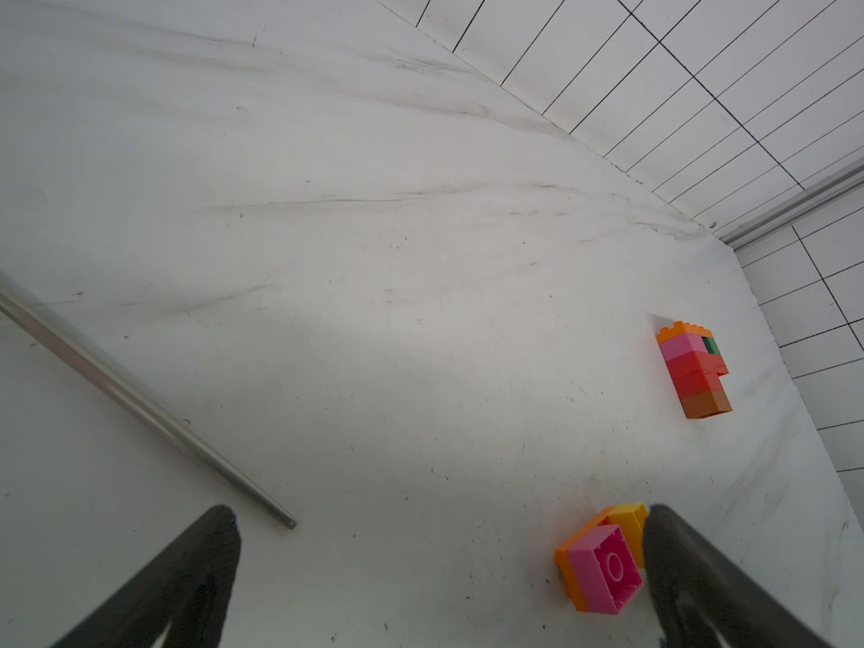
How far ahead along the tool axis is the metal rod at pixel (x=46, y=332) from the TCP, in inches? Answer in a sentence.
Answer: Counting only the direction the gripper points, the metal rod at pixel (x=46, y=332) is ahead of the jaw tips by 2.6 in.
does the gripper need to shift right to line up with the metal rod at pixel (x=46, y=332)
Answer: no
